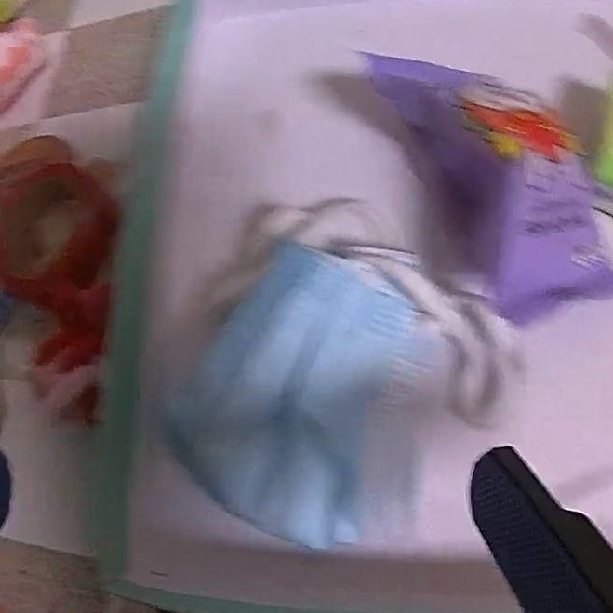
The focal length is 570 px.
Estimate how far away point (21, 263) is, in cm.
21.8
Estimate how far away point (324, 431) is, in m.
0.148
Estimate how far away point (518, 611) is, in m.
0.131
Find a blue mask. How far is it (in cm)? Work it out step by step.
Pixel: (273, 421)
Edges: (272, 533), (323, 251)
Size in the image = sqrt((323 - 272)**2 + (533 - 251)**2) = 287 px
Physical size ~ 8.0 cm
Distance from the camera = focal length * physical size / size in the image = 570 * 8.0 / 287 = 15.9 cm
